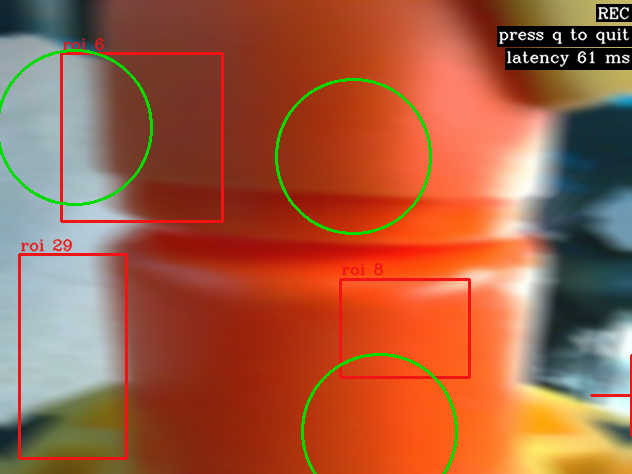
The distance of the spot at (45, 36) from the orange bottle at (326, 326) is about 772 millimetres.
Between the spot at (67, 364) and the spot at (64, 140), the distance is 276 millimetres.
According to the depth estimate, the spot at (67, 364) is 246 millimetres from the camera.
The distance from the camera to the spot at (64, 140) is 414 millimetres.
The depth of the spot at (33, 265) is 290 millimetres.
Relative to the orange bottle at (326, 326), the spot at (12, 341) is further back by 201 millimetres.
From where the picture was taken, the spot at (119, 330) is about 55 millimetres away.
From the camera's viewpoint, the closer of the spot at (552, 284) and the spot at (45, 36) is the spot at (552, 284).
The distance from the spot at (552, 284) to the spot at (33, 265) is 460 millimetres.
